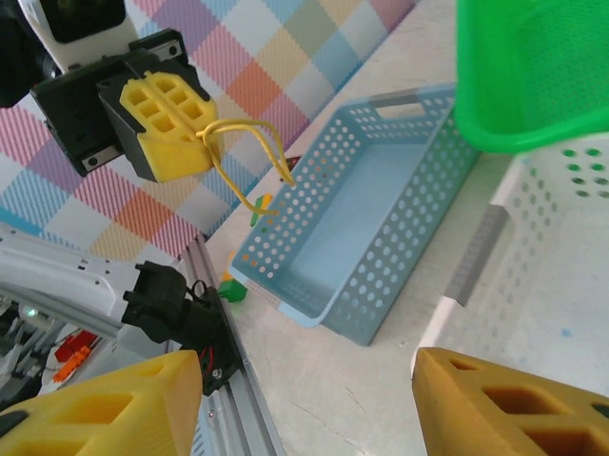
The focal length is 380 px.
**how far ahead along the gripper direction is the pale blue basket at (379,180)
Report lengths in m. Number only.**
0.426

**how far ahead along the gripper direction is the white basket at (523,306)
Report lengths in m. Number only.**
0.175

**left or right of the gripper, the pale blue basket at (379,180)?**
right

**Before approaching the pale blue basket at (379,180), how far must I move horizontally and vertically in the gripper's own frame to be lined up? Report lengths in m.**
0.106 to the right, then 0.095 down

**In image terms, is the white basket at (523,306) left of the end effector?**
no

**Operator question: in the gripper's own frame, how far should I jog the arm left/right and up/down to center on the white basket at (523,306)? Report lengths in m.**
0.179 to the right, then 0.117 down

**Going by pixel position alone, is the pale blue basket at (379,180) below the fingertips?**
no

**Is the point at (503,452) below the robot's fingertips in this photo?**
yes

